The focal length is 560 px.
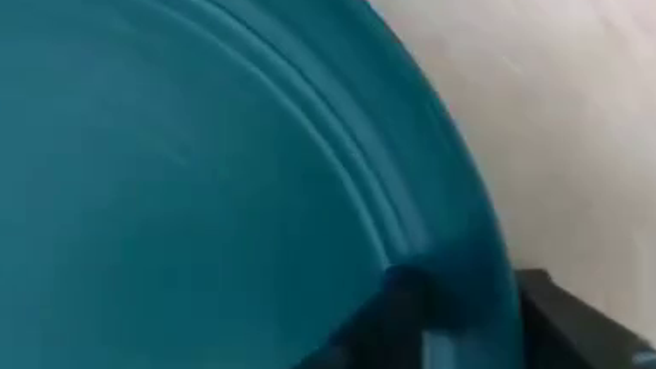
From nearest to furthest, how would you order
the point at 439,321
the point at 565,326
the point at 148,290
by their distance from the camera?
1. the point at 565,326
2. the point at 439,321
3. the point at 148,290

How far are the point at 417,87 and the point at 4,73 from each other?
8.9cm

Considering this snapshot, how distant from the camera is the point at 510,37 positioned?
0.094m

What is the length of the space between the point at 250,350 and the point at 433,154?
5.8 cm

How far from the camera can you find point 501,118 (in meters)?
0.097

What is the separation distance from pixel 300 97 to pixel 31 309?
0.081m

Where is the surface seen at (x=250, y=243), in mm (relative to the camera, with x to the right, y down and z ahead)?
(-16, 13, 122)

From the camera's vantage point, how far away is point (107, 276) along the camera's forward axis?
0.433 feet

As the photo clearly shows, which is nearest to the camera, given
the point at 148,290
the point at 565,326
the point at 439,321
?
the point at 565,326

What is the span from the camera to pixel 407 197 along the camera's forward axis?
10.9 centimetres

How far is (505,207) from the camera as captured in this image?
0.330 ft

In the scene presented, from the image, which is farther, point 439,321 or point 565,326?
point 439,321

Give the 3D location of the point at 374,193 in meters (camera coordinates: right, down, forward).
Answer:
(0.010, 0.002, 0.112)

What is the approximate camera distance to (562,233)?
9.7 centimetres

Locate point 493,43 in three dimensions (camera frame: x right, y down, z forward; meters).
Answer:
(0.029, -0.025, 0.095)

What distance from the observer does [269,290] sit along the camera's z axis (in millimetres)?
122

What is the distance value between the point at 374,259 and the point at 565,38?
0.056 metres

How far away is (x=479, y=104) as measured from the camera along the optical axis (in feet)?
0.321

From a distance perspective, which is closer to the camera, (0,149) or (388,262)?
(388,262)

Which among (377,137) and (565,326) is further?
(377,137)

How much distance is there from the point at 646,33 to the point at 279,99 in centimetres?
6.9

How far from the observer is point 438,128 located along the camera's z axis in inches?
4.03

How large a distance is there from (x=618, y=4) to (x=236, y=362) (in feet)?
0.340
